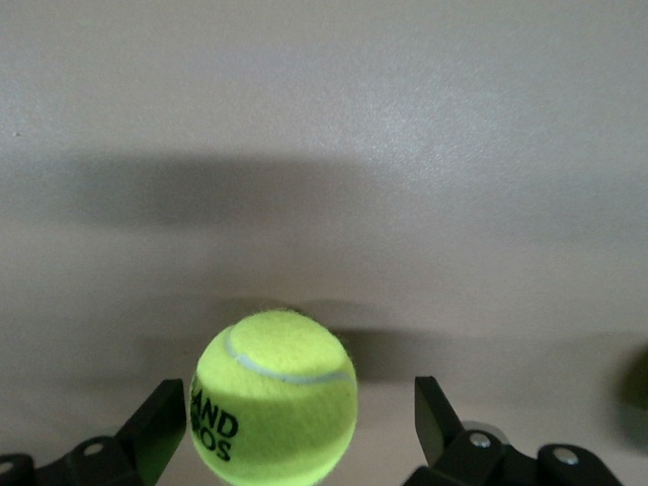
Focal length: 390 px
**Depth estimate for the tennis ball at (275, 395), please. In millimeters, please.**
around 130 mm

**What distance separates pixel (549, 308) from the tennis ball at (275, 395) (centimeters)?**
around 13.5 cm

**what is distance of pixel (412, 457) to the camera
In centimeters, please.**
around 19.9 cm

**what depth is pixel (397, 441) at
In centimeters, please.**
around 19.7 cm

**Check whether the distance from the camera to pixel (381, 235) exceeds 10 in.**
no

